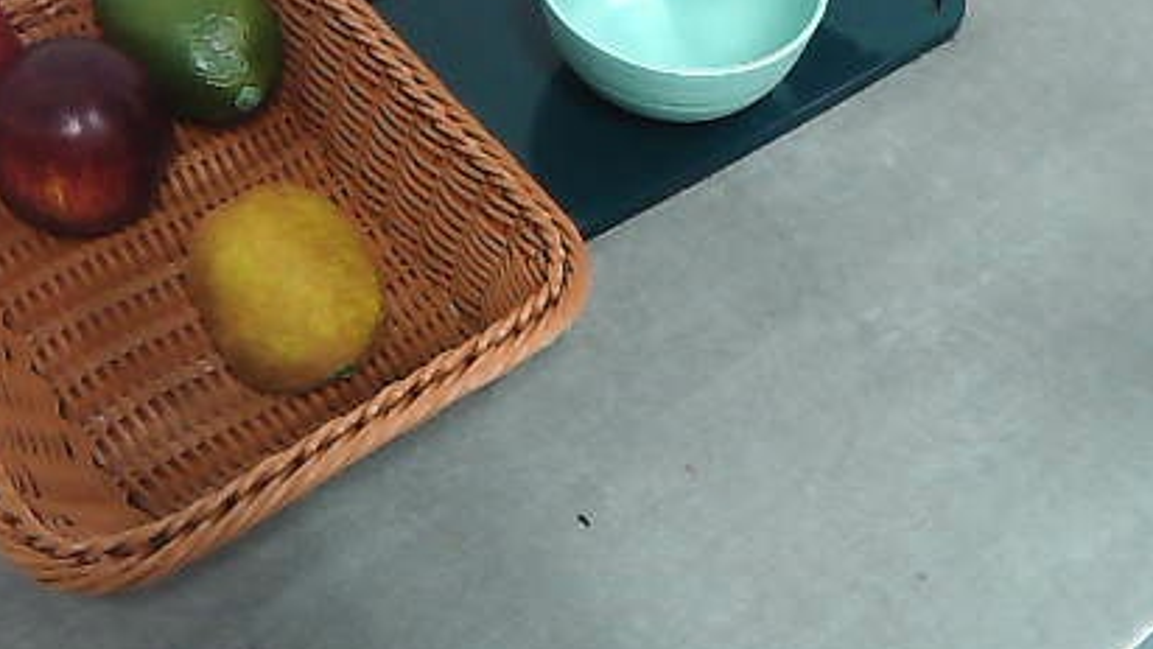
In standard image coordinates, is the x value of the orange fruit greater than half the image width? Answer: No
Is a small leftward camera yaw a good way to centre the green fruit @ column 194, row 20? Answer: Yes
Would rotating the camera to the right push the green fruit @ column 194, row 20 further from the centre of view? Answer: Yes
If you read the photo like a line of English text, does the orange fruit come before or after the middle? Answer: Before
